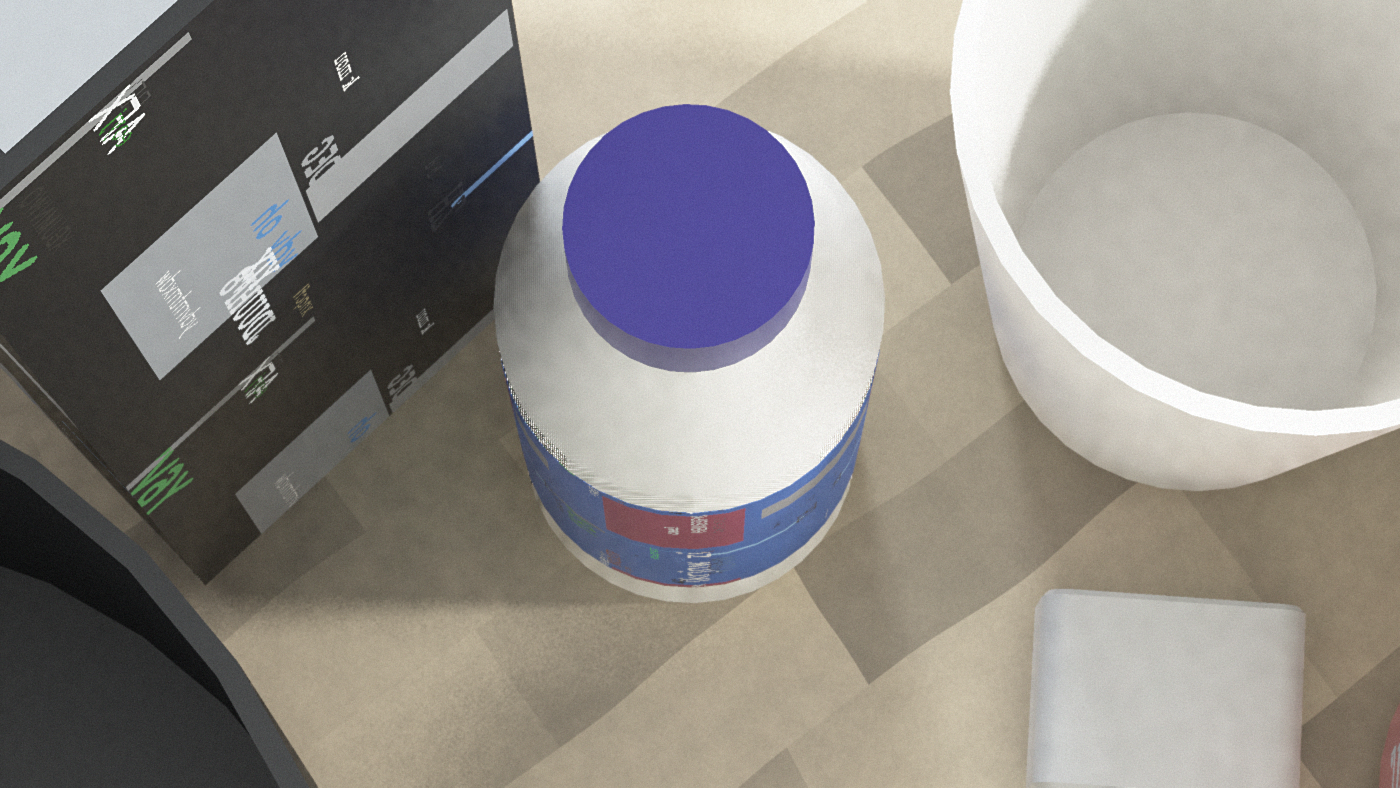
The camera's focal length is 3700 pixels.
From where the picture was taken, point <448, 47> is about 17.2 inches away.
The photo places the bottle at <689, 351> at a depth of 17.2 inches.
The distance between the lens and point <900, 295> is 22.3 inches.
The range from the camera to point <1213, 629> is 21.1 inches.
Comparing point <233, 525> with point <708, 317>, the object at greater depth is point <233, 525>.
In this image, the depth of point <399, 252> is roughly 19.4 inches.
